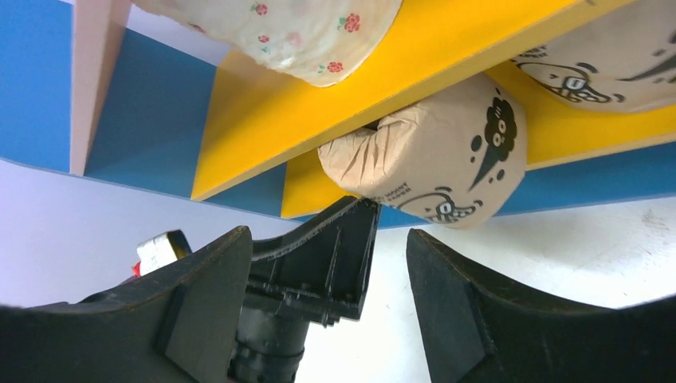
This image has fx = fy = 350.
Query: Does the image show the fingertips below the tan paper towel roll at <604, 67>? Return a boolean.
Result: True.
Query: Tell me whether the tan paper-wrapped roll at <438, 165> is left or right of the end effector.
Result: Going by the photo, right.
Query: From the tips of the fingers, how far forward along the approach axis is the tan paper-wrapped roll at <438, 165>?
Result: 5.5 cm along the approach axis.
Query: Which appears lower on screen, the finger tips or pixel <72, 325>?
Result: In the photo, pixel <72, 325> appears lower than the finger tips.
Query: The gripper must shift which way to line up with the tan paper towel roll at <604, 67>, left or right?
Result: For the tan paper towel roll at <604, 67>, it's right.
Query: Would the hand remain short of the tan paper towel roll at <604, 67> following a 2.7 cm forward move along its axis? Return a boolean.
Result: true
